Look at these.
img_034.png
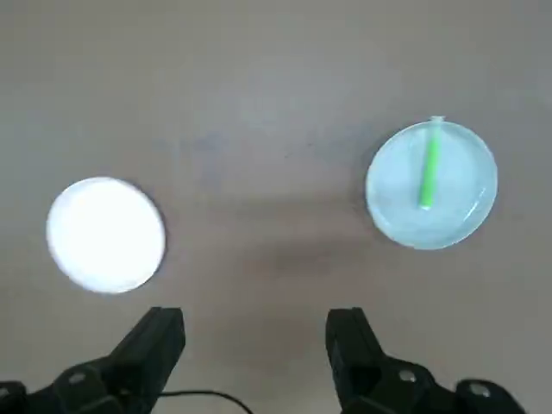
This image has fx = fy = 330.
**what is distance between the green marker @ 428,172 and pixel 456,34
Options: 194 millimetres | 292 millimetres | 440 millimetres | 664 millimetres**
194 millimetres

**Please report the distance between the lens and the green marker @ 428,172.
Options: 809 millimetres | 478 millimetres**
478 millimetres

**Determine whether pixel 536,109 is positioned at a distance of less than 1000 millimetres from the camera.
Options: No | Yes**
Yes

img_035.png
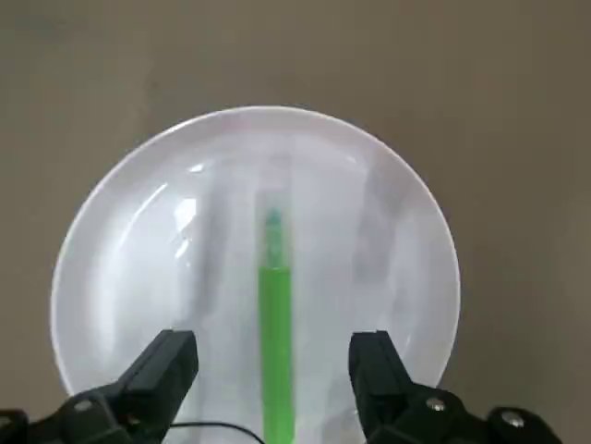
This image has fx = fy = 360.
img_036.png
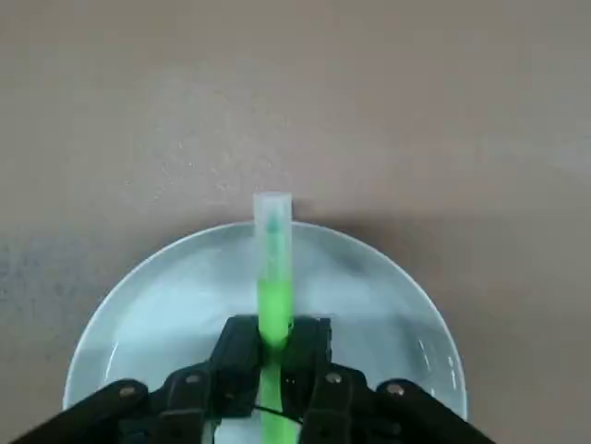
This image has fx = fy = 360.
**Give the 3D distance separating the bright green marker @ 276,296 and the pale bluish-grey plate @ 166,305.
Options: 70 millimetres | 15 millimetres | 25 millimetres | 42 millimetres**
70 millimetres

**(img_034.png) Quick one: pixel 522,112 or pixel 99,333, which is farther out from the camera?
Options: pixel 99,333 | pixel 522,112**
pixel 99,333

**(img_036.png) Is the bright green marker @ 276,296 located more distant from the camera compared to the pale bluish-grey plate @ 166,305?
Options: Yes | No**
No

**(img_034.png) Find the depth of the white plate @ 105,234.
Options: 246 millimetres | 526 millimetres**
526 millimetres

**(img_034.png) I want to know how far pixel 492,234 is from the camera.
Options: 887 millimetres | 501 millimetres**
501 millimetres

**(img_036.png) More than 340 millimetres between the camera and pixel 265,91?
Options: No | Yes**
No

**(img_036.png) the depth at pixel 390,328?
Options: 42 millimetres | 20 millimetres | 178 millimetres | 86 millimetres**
178 millimetres

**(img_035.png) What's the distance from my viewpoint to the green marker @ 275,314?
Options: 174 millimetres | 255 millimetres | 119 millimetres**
174 millimetres

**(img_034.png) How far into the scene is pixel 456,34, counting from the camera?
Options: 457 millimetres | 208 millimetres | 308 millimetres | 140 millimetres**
457 millimetres

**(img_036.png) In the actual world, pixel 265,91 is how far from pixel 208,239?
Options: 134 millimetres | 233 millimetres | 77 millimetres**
77 millimetres

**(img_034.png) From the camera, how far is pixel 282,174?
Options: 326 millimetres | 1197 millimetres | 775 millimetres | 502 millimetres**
502 millimetres

